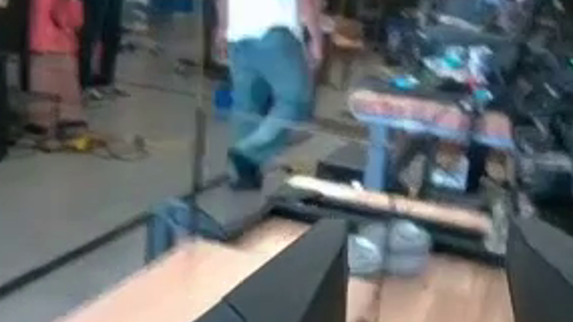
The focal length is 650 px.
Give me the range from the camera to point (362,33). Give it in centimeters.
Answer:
462.6 centimeters.
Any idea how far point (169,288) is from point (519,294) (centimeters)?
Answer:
51.8 centimeters.
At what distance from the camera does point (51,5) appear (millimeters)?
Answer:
4390 millimeters.
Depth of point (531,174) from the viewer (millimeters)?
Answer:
587 millimeters.
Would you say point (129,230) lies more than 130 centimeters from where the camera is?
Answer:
Yes.
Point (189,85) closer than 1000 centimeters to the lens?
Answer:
Yes.
